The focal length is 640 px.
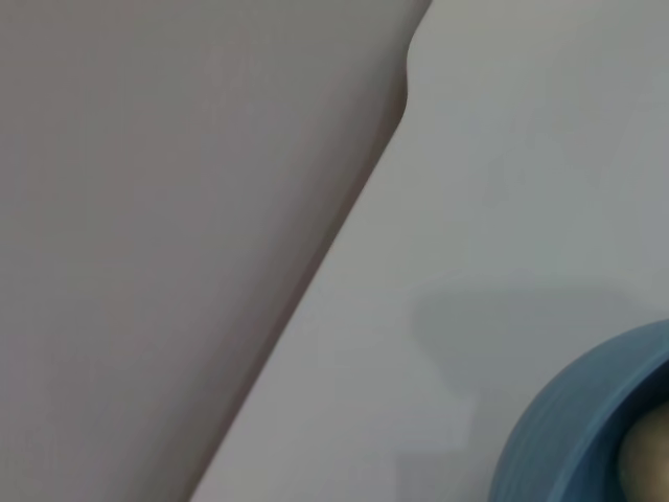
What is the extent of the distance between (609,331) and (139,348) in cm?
23.6

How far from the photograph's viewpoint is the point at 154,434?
369 millimetres

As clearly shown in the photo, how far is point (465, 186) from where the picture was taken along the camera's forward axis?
1.154 feet

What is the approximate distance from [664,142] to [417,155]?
0.417 feet

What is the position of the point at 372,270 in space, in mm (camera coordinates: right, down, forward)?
(26, 9, 361)

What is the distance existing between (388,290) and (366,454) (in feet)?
0.286

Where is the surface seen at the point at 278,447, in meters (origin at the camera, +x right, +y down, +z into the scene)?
(-0.027, 0.106, 0.349)

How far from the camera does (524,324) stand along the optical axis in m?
0.309

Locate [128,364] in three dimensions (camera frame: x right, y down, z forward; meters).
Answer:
(-0.106, 0.059, 0.342)

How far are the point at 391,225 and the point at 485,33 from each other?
5.10 inches

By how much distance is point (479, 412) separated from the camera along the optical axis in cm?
30.4

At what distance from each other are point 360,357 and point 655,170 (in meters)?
0.173

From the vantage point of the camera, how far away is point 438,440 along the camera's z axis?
1.013ft

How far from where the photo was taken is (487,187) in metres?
0.345

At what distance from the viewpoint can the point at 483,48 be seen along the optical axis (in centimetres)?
38.0

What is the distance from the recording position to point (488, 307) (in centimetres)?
32.1

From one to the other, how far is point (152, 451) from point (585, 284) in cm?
25.5

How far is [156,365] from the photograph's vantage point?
35.5 centimetres
